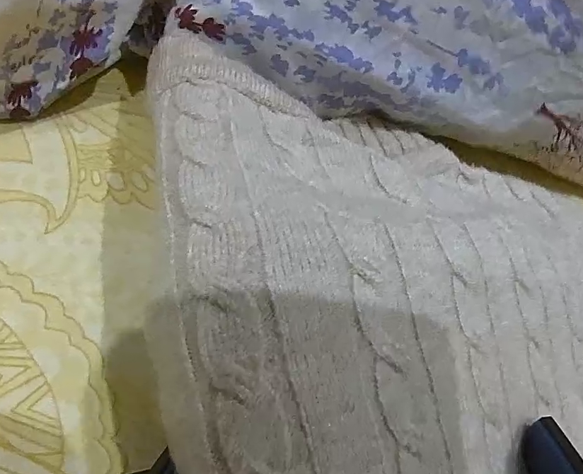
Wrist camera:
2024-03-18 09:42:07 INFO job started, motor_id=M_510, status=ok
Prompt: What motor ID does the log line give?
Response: The log line gives the motor ID M_510.

Prompt: Estimate the distance from the camera to the surface at x=175, y=425.
Response: 7.8 centimeters

Prompt: The folded sweater located at x=373, y=344 — depth?
Response: 9.2 centimeters

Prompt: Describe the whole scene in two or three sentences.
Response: A cream cable-knit garment lies on a yellow patterned cloth. Behind it, along the top, is a white fabric item with blue and dark red flowers. A shadow falls across the lower part of the knit, and dark tips show at the bottom edge.

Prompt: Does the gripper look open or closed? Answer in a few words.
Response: Open, with its tips apart.

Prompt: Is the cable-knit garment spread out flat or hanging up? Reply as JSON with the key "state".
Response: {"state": "spread out flat"}

